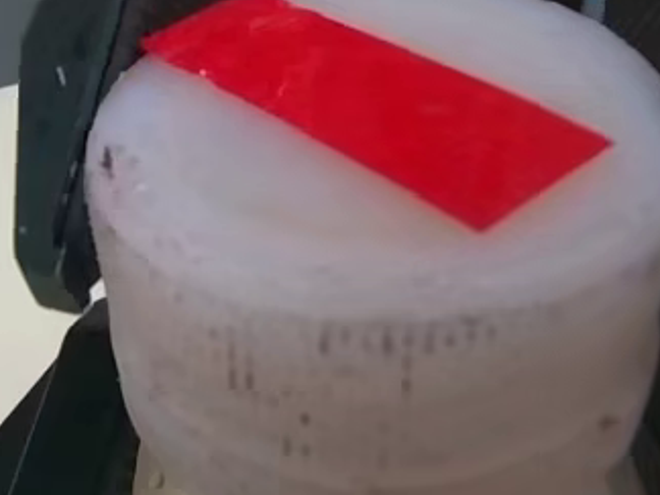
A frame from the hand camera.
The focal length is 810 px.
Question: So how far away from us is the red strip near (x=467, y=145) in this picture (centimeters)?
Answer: 5.6 centimetres, roughly.

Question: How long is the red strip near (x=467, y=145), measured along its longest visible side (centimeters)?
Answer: Looks like 3.0 centimetres.

